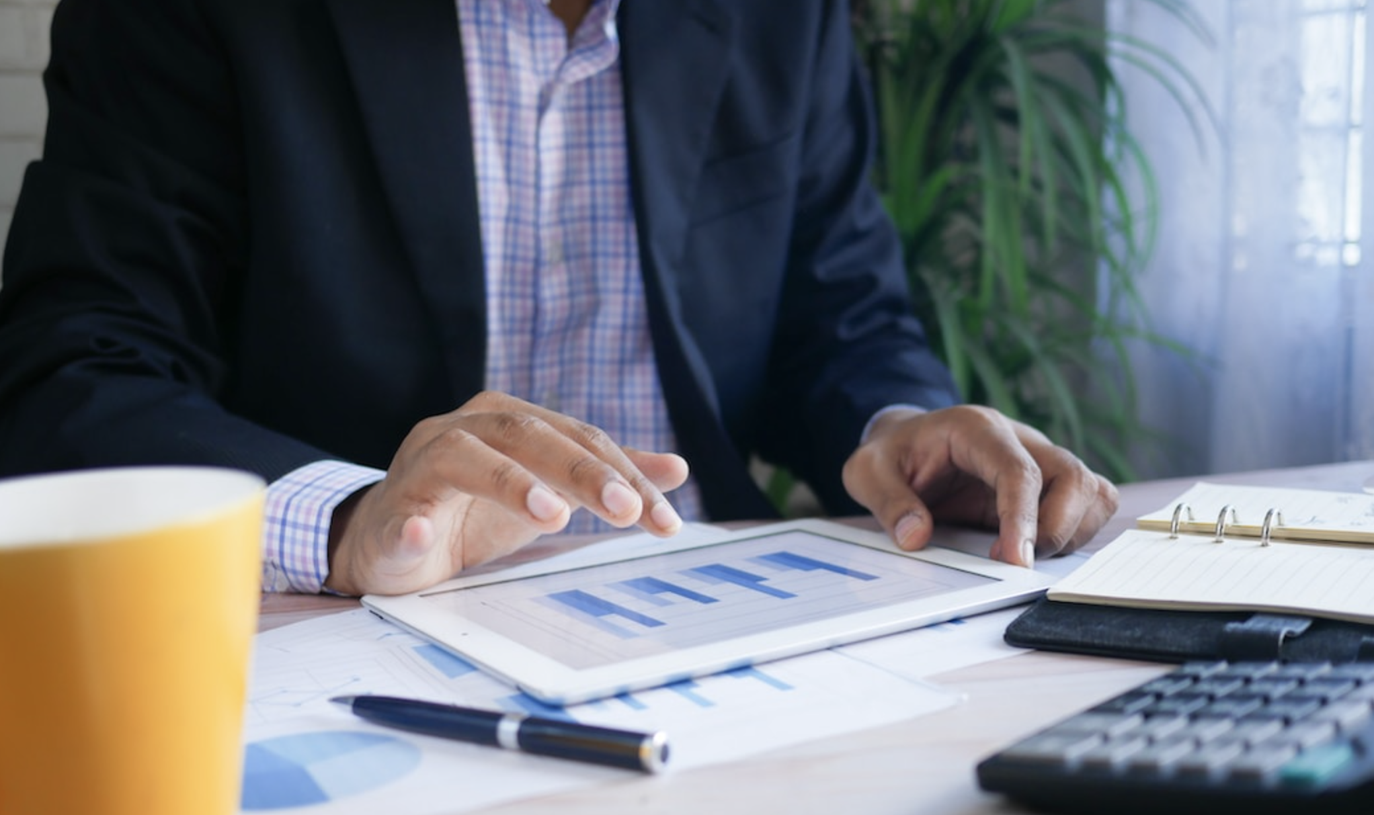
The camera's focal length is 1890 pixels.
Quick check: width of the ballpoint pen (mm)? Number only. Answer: 11
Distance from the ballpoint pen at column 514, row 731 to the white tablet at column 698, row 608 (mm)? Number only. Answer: 152
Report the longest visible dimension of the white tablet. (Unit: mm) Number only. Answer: 274
